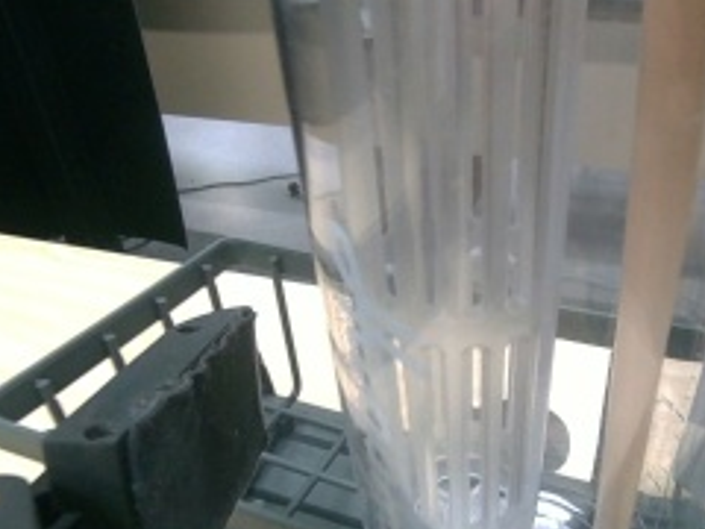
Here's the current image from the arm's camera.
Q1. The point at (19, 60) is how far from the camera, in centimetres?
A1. about 122.2 cm

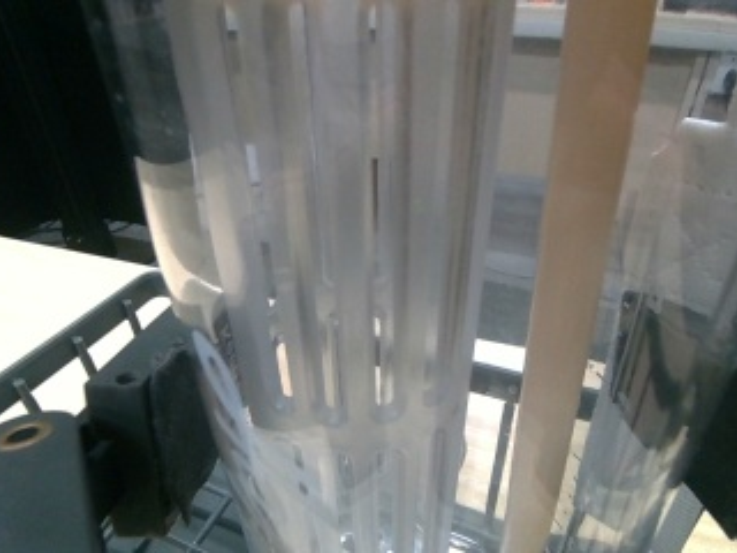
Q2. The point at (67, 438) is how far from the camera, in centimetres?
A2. about 6.2 cm

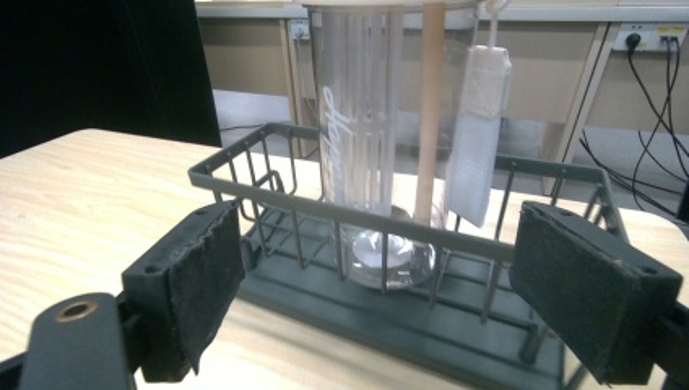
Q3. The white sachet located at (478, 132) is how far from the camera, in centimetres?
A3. about 18.5 cm

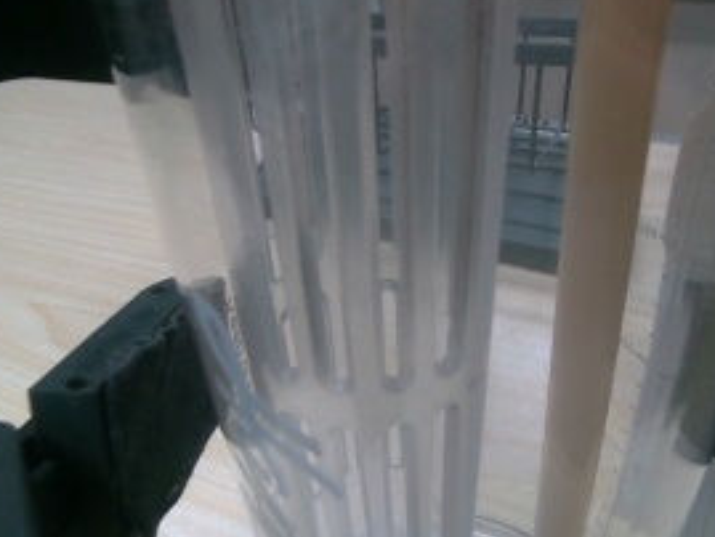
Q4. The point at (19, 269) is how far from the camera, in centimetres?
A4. about 30.1 cm

